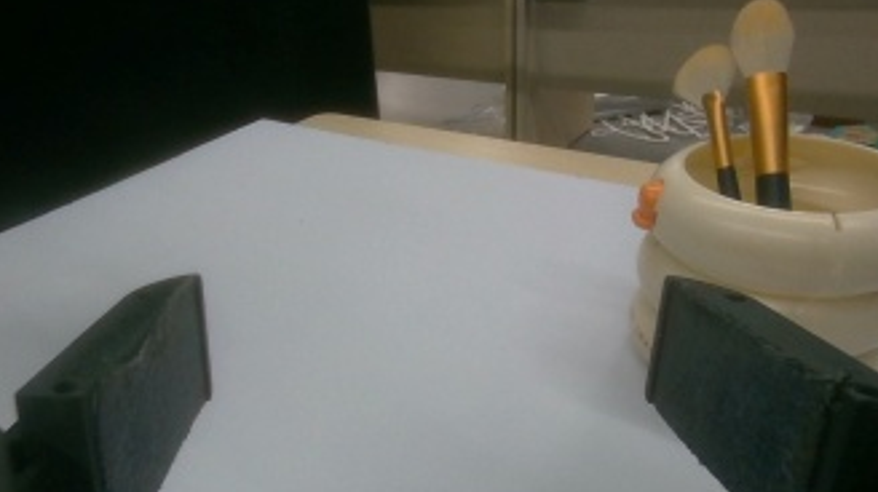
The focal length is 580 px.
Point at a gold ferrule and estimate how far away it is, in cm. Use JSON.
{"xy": [766, 84], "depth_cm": 25.9}
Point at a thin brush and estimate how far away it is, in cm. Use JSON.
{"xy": [708, 70], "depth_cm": 26.7}
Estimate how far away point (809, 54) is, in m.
1.382
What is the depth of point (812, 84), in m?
1.411
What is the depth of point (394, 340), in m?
0.331
